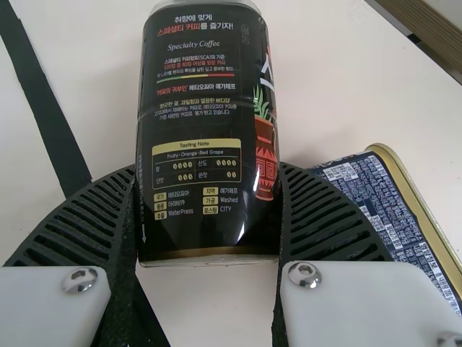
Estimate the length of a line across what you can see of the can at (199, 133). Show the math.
True span ≈ 5.4 cm
Endpoints: (137, 134), (276, 132)
Span in the image = √((276 - 137)² + (134 - 132)²) = 139 px
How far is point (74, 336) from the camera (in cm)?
5.2
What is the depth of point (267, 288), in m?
0.174
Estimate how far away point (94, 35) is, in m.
0.248
